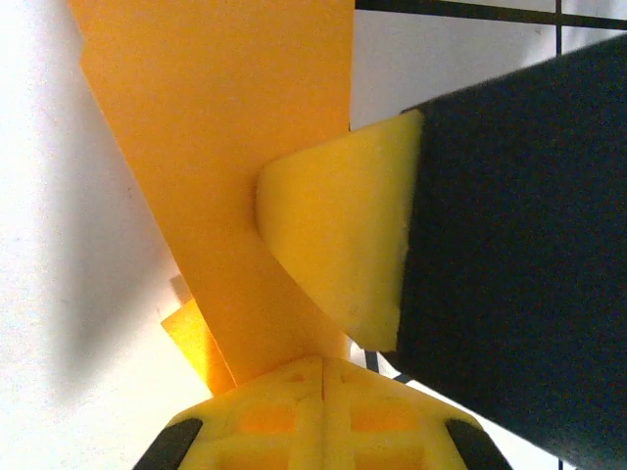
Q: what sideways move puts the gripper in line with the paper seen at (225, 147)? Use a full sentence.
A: With respect to the gripper tips, the lateral displacement of the paper seen at (225, 147) is 1.7 cm left.
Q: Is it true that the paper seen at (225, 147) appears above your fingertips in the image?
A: Yes.
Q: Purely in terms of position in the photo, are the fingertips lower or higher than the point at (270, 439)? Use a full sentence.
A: In the photo, the fingertips appear higher than the point at (270, 439).
